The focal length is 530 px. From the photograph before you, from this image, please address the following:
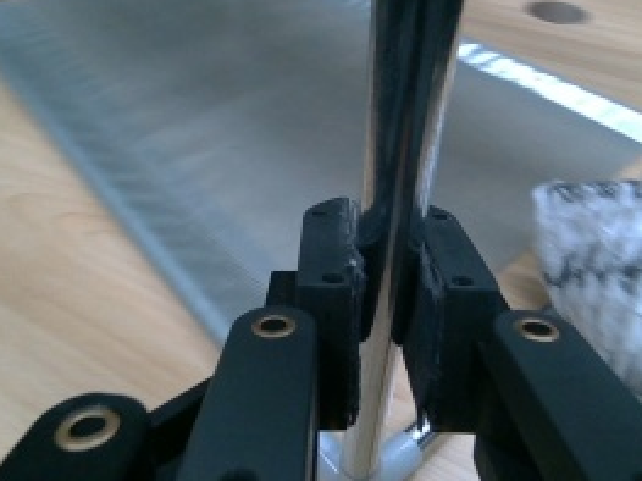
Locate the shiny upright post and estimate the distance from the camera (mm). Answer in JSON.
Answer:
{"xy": [413, 81], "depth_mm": 64}

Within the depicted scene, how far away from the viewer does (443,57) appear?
0.063m

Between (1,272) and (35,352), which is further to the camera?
(1,272)

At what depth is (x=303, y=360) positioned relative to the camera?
6.4 cm

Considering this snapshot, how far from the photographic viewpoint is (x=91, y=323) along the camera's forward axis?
0.202 metres

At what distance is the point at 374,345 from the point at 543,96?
0.289m

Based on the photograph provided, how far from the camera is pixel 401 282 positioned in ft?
0.284

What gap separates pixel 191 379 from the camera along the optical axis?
0.608ft

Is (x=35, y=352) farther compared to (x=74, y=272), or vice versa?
(x=74, y=272)

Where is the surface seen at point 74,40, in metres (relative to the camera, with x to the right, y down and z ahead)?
(-0.177, -0.144, 0.379)

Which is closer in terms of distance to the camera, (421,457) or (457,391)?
(457,391)

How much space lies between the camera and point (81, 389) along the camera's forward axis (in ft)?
0.598

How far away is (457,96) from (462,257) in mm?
267

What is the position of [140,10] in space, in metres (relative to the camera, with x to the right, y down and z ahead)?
(-0.144, -0.183, 0.420)

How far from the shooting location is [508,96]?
0.327 metres

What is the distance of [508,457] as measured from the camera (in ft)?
0.233

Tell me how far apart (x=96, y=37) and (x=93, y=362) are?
0.285 m

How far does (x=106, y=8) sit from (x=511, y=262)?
0.379 meters
